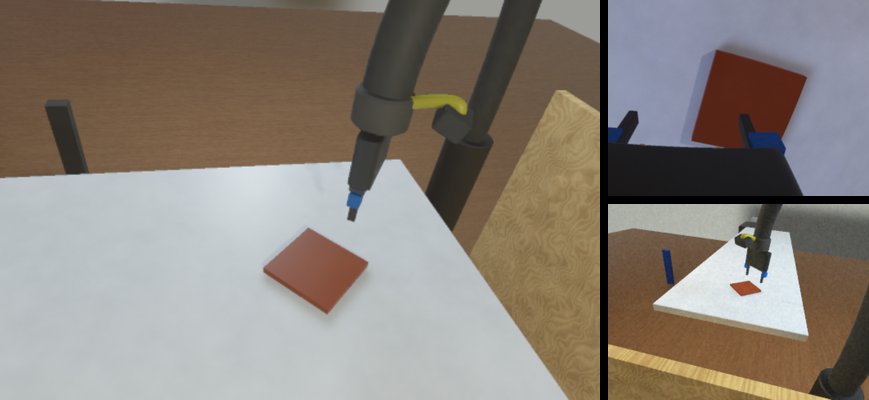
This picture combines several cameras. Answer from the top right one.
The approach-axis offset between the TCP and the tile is 0.072 m.
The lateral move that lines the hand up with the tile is 0.054 m right.
